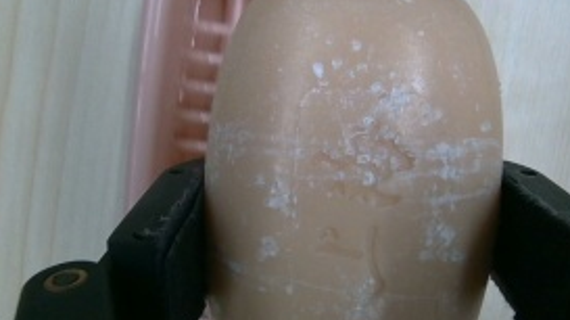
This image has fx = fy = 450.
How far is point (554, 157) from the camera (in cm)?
16.7
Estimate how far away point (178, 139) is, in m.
0.156
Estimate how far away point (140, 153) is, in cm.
14.8
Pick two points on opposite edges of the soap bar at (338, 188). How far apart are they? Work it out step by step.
True span ~ 5.2 cm
Edges: (207, 188), (497, 188)
Span in the image = 497 - 207 = 290 px
